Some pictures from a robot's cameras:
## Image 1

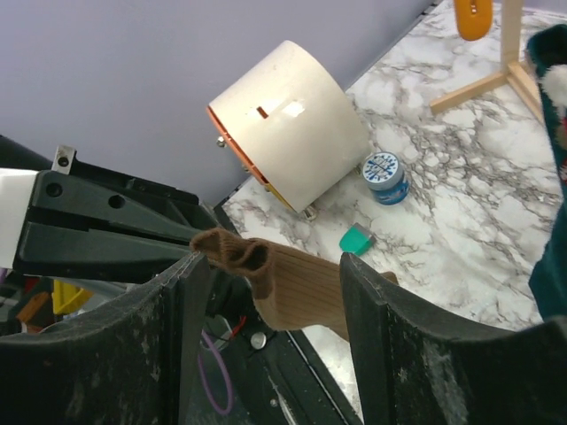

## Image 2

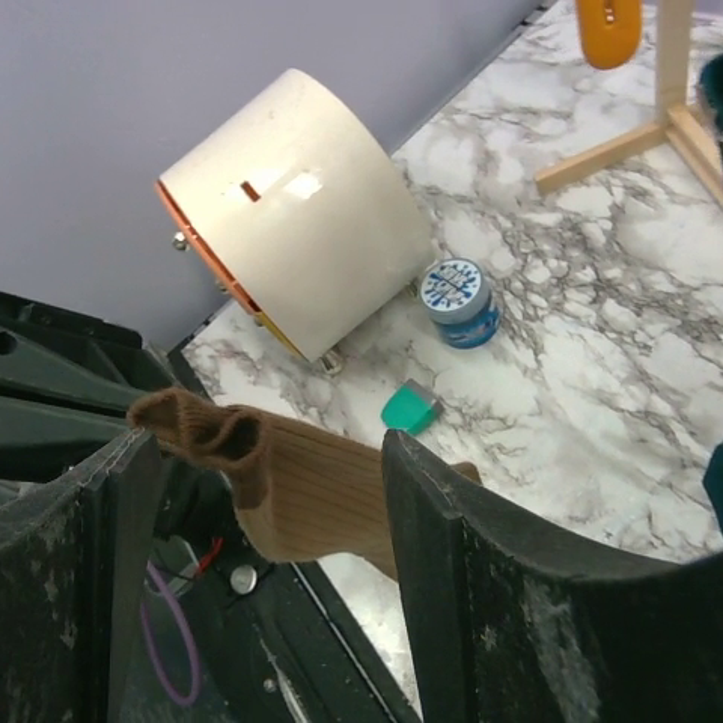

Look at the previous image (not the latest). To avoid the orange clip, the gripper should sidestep left.
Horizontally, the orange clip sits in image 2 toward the right.
